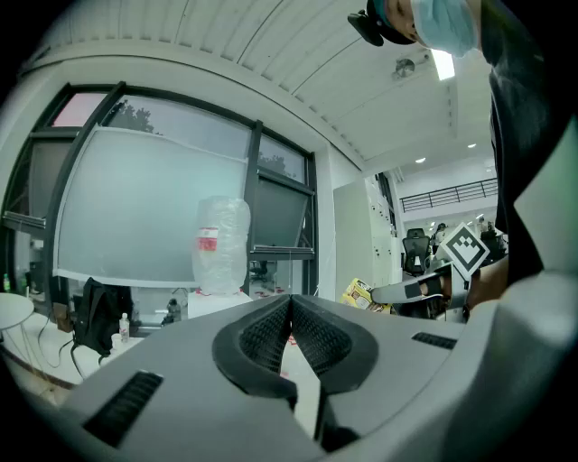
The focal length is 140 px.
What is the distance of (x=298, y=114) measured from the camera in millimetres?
1518

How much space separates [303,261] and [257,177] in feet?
4.163

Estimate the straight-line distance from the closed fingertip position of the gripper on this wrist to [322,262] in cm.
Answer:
167.5

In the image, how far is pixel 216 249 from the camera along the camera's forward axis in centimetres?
55.0

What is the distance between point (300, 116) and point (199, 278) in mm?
2118

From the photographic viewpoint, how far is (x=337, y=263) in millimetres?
1551

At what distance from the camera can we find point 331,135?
1981 mm

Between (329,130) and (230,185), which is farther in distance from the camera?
(329,130)

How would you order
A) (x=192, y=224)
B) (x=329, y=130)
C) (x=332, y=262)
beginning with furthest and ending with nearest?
(x=329, y=130) > (x=332, y=262) > (x=192, y=224)

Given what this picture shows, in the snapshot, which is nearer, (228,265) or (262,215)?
(228,265)

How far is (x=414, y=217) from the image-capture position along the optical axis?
5.721m

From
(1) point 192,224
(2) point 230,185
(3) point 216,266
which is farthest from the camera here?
(2) point 230,185

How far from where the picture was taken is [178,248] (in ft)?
3.023

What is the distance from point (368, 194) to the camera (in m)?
1.384

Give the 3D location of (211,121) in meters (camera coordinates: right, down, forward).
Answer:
(-0.881, -1.240, 1.178)

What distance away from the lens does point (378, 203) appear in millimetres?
1570

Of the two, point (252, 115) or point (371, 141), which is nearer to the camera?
point (252, 115)

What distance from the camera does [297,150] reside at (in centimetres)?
200.3

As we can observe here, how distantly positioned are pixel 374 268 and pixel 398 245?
54.06 inches

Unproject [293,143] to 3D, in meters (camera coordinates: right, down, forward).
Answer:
(0.056, -1.347, 1.913)

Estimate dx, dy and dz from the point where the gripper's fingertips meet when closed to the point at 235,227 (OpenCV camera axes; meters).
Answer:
(-0.261, -0.065, 0.502)

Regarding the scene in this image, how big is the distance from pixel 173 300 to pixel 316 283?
159.8cm

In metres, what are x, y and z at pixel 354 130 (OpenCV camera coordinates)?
(1.165, -1.795, 1.985)

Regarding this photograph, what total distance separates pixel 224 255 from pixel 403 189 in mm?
8856

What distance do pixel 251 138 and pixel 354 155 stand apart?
83.65 inches

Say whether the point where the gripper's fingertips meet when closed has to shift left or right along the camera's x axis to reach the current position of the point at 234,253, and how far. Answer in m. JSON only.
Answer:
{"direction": "left", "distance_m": 0.259}

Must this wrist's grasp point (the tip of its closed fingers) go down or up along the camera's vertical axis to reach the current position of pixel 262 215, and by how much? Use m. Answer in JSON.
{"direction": "up", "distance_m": 0.214}
